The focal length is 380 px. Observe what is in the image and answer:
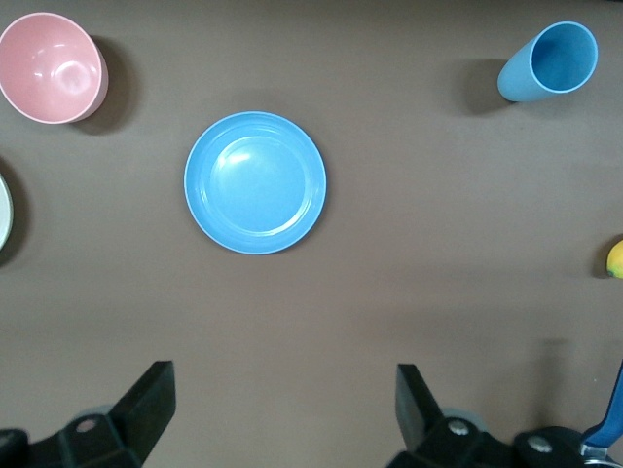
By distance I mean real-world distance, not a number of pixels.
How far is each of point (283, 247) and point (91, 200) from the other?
11.58 inches

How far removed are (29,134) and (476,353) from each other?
2.444 feet

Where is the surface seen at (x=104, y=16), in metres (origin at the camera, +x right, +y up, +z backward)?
(-0.292, 0.306, -0.521)

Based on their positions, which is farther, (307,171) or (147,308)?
(147,308)

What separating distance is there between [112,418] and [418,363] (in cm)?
54.3

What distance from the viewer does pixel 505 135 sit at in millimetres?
540

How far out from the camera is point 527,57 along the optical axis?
449mm

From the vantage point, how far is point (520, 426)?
60.1cm

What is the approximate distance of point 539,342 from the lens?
0.58 meters

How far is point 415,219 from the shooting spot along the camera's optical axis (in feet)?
1.82

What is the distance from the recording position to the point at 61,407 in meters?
0.60

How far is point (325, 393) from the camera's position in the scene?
1.947ft

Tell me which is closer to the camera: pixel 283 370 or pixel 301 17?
pixel 301 17

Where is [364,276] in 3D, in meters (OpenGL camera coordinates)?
(0.076, -0.061, -0.567)

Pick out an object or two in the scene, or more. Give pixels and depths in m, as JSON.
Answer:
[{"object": "blue plate", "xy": [256, 182], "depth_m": 0.542}]

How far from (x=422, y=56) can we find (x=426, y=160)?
0.476 ft

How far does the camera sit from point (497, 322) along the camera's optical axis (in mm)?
577
